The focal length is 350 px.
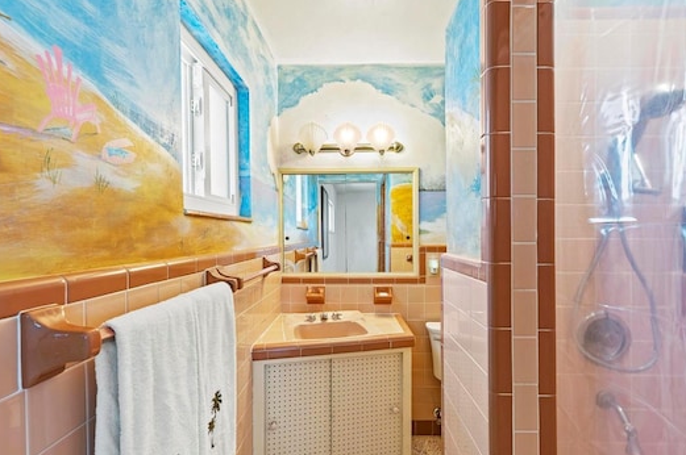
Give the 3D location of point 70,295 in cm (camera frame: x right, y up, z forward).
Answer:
(-45, -11, 58)

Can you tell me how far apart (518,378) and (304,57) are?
2.20m

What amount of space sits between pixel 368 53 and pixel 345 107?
36cm

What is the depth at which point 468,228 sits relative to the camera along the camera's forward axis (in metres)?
1.21

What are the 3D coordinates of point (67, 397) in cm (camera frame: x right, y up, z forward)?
(-46, -29, 59)

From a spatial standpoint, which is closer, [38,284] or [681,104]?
[38,284]

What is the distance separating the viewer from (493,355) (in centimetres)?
92

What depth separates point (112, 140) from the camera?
0.74m

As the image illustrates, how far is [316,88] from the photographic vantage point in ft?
7.95

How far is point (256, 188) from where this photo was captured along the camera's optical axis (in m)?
1.92

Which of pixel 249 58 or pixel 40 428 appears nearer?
pixel 40 428

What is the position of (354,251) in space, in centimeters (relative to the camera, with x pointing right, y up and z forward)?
(8, -17, 240)

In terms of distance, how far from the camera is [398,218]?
7.87 feet

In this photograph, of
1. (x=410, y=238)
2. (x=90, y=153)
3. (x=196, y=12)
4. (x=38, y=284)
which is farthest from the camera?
(x=410, y=238)

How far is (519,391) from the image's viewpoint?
910mm

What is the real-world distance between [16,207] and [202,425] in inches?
25.0

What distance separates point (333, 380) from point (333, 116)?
1678mm

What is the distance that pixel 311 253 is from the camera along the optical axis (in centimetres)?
244

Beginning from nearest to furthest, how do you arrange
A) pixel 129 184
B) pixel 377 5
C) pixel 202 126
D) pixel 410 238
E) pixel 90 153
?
1. pixel 90 153
2. pixel 129 184
3. pixel 202 126
4. pixel 377 5
5. pixel 410 238

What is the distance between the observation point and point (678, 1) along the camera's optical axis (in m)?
0.75

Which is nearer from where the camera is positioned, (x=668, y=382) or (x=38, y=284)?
(x=38, y=284)

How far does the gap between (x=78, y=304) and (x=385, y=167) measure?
79.8 inches

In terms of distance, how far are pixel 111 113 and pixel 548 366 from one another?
120 cm
